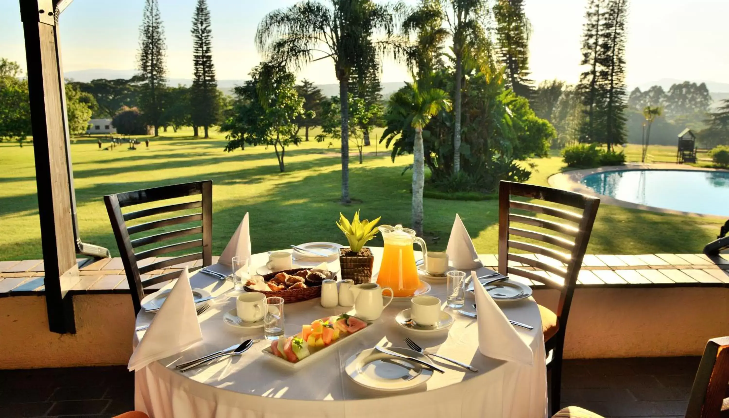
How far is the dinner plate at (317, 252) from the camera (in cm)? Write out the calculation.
Edge pixels: (291, 246), (343, 247)
Real span ≈ 18.3 cm
Span in pixels = √((343 - 291)² + (247 - 246)²) = 52 px
Focal length ≈ 490 px
Depth = focal length × real span / span in pixels = 490 × 18.3 / 52 = 172.4 cm
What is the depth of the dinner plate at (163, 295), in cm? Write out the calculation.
Edge pixels: (142, 307), (206, 291)
Real span ≈ 16.9 cm
Span in pixels = √((206 - 142)² + (307 - 291)²) = 66 px
Depth = focal length × real span / span in pixels = 490 × 16.9 / 66 = 125.5 cm
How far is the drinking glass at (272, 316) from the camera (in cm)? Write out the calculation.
Edge pixels: (273, 296), (274, 340)
Real span ≈ 9.2 cm
Span in pixels = √((274 - 273)² + (340 - 296)²) = 44 px
Depth = focal length × real span / span in pixels = 490 × 9.2 / 44 = 102.5 cm
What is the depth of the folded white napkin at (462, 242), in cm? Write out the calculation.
Edge pixels: (455, 214), (479, 267)
Real span ≈ 18.5 cm
Span in pixels = √((479 - 455)² + (267 - 214)²) = 58 px
Depth = focal length × real span / span in pixels = 490 × 18.5 / 58 = 156.3 cm
